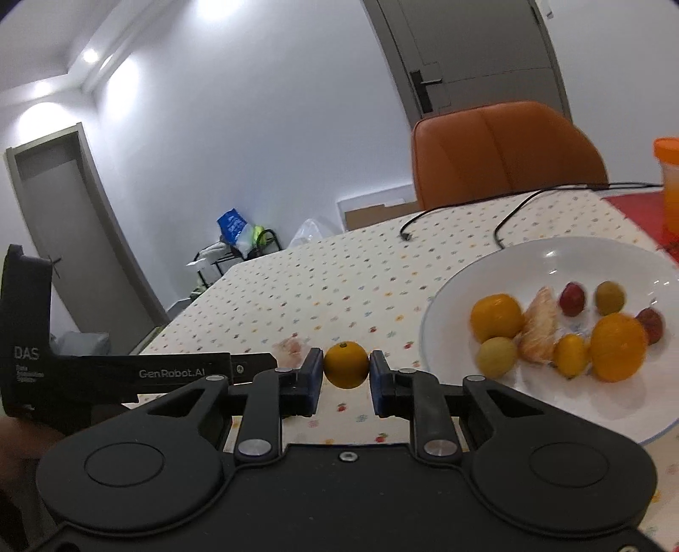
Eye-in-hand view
Looking through the camera, the white plate at pixel (449, 297) is about 0.2 meters away.
Looking through the camera, the point at (354, 104) is about 1.5 meters away.
Checking the point at (341, 116) against the point at (430, 381), the farther from the camera turns out to be the point at (341, 116).
The distance of the point at (430, 381) from the point at (118, 170) is about 3.0 meters.
Along the camera's viewing axis, the point at (335, 72) is 1.4 meters out.
In the comparison between the point at (251, 272) and the point at (354, 114), the closer to the camera is the point at (251, 272).
